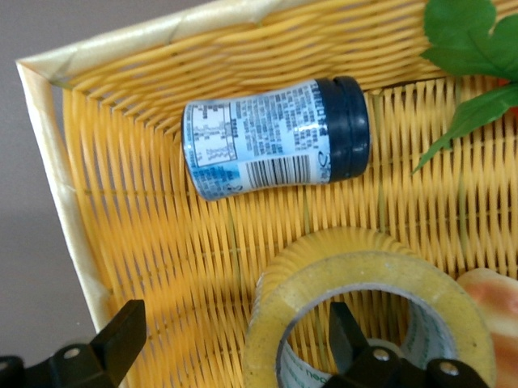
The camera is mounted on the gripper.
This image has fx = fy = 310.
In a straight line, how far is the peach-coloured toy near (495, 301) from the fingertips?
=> 13 centimeters
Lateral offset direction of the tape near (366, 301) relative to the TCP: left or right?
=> right
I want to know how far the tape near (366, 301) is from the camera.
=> 19 centimeters
